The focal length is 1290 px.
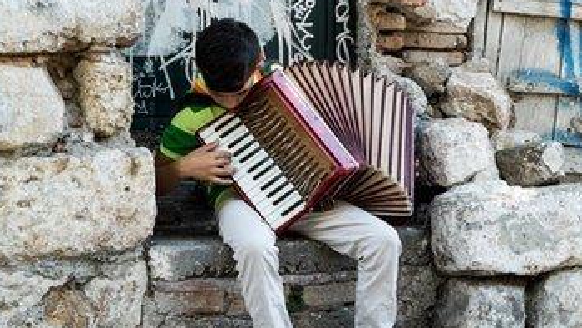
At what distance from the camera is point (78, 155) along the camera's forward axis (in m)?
4.18

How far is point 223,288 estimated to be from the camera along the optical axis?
14.7ft

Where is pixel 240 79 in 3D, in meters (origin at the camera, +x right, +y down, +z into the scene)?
(-0.17, -0.28, 4.32)

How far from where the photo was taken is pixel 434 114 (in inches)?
207

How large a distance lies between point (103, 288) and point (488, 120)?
1809 millimetres

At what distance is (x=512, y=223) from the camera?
4.62 meters

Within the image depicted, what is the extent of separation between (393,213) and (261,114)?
2.03 feet

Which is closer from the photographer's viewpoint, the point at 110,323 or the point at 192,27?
the point at 110,323

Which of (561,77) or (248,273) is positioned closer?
(248,273)

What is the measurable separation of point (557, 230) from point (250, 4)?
1537 millimetres

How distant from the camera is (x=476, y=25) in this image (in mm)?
5608

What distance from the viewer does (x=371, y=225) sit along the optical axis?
4.43 m

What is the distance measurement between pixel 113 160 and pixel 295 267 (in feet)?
2.67

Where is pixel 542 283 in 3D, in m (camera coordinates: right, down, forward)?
(0.91, 0.43, 4.71)

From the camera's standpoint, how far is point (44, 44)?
13.5ft

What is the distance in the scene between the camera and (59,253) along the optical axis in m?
4.17

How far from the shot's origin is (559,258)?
4.66 meters

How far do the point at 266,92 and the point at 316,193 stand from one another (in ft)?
1.26

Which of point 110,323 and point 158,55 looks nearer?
point 110,323

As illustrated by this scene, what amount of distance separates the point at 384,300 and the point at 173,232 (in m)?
0.85

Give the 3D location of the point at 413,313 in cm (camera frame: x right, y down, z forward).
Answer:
(45, 55, 480)
